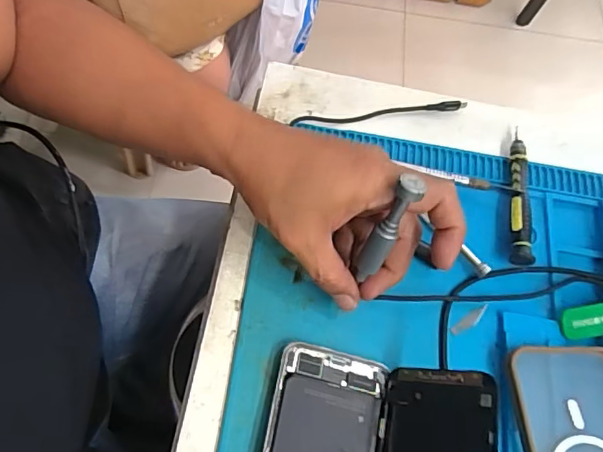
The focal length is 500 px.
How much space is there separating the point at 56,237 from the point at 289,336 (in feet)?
0.76

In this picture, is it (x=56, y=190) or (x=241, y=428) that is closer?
(x=241, y=428)

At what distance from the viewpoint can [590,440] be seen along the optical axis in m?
0.36

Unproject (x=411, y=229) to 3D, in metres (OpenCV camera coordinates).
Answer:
(0.070, 0.002, 0.337)

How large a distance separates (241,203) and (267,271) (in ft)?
0.19

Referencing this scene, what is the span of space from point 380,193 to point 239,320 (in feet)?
0.46

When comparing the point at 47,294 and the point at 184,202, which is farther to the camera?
the point at 184,202

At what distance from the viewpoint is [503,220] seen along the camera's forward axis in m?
0.42

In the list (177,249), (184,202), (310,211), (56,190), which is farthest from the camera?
(184,202)

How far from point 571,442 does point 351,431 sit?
14.2 centimetres

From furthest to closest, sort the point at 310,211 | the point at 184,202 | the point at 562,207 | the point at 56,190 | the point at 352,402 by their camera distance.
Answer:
the point at 184,202, the point at 56,190, the point at 562,207, the point at 352,402, the point at 310,211

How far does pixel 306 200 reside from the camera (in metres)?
0.31

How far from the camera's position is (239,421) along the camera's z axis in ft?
1.09

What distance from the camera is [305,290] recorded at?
0.38 metres

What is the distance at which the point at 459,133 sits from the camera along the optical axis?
1.490 ft

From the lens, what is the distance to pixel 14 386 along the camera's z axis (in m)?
0.33

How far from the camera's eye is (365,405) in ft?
1.14

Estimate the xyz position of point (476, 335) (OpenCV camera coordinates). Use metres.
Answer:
(0.123, 0.079, 0.384)

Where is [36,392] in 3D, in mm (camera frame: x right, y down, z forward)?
(-194, 121, 348)

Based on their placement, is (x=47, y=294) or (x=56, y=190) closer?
(x=47, y=294)

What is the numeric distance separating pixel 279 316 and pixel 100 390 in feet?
0.73

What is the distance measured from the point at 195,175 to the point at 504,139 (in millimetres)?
874

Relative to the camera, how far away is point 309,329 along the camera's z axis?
1.204 feet
